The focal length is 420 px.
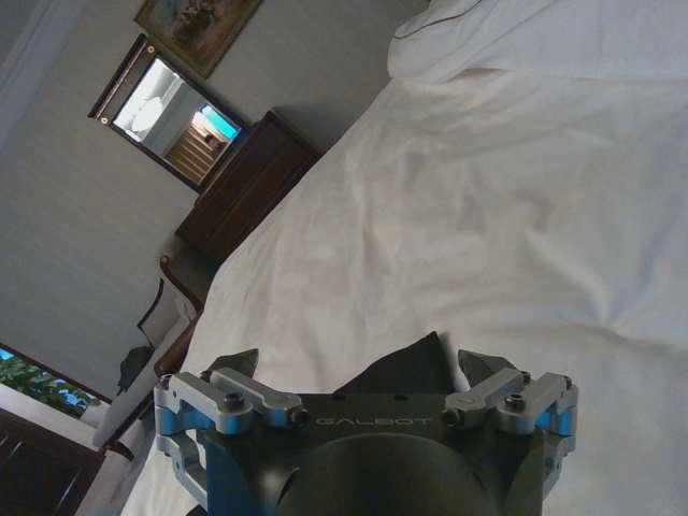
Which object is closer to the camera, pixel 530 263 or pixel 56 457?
pixel 530 263

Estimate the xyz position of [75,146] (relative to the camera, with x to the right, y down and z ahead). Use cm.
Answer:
(-202.8, -88.4, 321.3)

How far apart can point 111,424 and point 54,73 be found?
8.908ft

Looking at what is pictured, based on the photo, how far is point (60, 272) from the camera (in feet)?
11.741

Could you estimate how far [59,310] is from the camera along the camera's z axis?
370.7 cm

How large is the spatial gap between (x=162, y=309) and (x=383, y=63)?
2735 mm

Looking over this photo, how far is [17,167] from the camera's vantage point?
323.4 cm

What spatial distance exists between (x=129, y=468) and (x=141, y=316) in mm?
1259

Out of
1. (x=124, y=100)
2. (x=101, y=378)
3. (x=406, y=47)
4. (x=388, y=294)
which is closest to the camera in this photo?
(x=388, y=294)

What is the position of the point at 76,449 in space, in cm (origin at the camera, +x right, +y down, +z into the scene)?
(-268.2, 193.2, 426.5)

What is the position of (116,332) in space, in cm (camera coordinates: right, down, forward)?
(-203.9, 65.5, 383.4)

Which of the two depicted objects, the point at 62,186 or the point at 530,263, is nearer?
the point at 530,263

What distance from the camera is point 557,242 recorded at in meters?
0.349

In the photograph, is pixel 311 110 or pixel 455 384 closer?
pixel 455 384

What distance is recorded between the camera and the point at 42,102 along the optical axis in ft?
10.101

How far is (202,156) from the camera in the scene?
3.304 metres

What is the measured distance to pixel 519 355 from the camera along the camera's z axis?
0.312 meters

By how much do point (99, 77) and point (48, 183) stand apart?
939 millimetres

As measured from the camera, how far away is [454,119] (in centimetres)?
72.4

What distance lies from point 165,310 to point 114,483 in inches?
58.89

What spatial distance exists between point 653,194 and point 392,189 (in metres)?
0.415

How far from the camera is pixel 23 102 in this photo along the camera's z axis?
3053 millimetres

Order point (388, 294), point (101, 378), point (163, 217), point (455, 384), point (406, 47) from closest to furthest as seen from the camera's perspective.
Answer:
point (455, 384) → point (388, 294) → point (406, 47) → point (163, 217) → point (101, 378)
